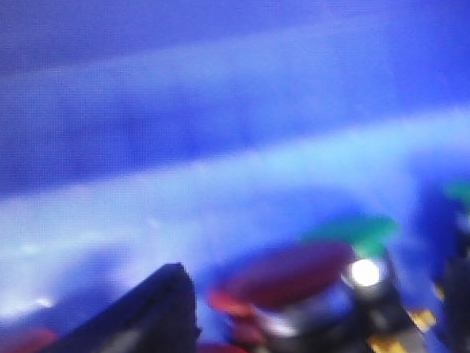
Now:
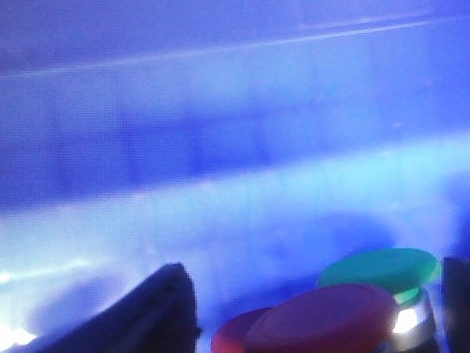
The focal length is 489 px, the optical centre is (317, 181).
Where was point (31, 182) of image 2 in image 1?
[46, 167]
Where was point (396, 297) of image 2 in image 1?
[360, 252]
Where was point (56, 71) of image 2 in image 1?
[64, 70]
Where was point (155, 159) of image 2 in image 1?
[153, 144]
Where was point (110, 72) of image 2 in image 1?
[111, 69]
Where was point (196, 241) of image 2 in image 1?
[191, 214]
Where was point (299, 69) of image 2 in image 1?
[276, 62]
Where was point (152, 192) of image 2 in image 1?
[151, 173]
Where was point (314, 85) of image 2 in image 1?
[290, 76]
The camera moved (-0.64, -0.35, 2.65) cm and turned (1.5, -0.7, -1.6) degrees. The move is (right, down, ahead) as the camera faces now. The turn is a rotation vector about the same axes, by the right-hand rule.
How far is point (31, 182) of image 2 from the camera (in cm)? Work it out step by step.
In image 1: (46, 167)
Lens distortion: small
Corrected for the turn = (46, 167) rotated by (-1.5, 0.7, 1.6) degrees = (54, 172)
Disparity in x = 54 - 31 = 23 px
Pixels from centre = 54 - 317 = -263 px
Depth = (focal length × move right - pixels from centre × move ahead) / disparity = (489 × (-0.64) - (-263) × 2.65) / 23 = (-312.96 - (-696.95)) / 23 = 383.99 / 23 = 16.7 cm
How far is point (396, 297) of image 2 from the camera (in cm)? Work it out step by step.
In image 1: (360, 252)
Lens distortion: small
Corrected for the turn = (360, 252) rotated by (-1.5, 0.7, 1.6) degrees = (364, 266)
Disparity in x = 364 - 396 = -32 px
Pixels from centre = 364 - 317 = 47 px
Depth = (focal length × move right - pixels from centre × move ahead) / disparity = (489 × (-0.64) - 47 × 2.65) / (-32) = (-312.96 - 124.55) / (-32) = -437.51 / (-32) = 13.7 cm
